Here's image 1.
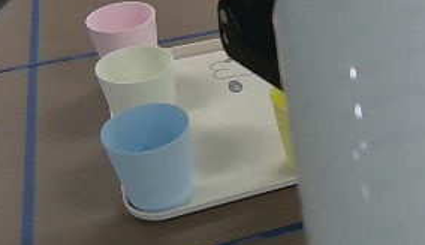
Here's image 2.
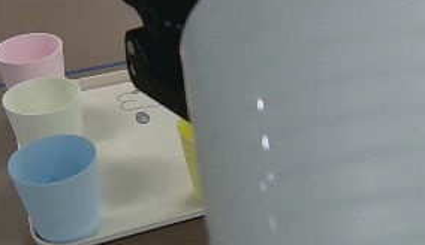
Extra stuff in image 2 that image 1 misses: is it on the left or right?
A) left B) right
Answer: B) right
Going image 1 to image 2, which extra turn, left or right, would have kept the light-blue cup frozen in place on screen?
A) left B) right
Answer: A) left
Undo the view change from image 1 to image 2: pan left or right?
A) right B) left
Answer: B) left
